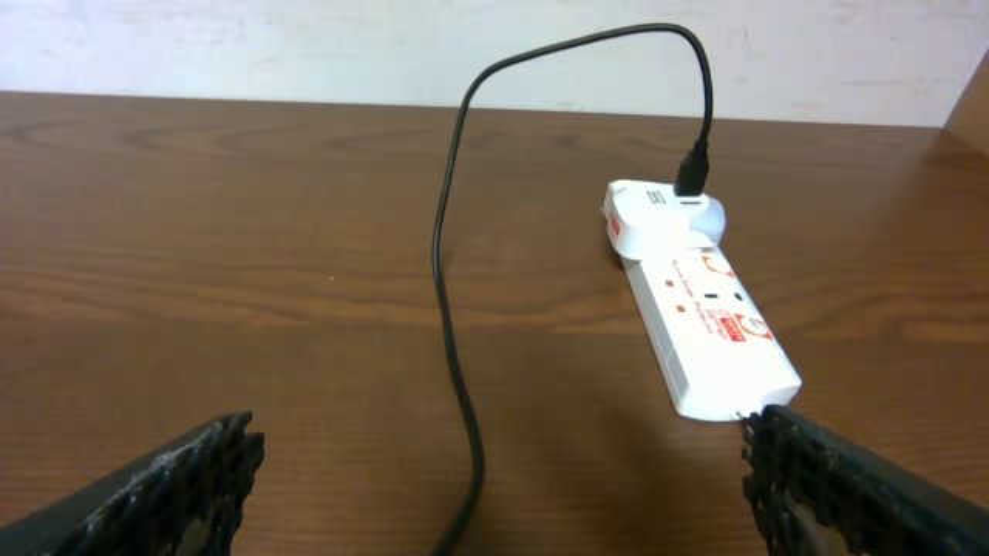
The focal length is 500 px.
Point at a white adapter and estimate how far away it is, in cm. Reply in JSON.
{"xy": [730, 376], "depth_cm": 25.2}
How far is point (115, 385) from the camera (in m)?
0.27
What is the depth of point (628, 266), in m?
0.34
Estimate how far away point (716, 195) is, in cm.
44.8
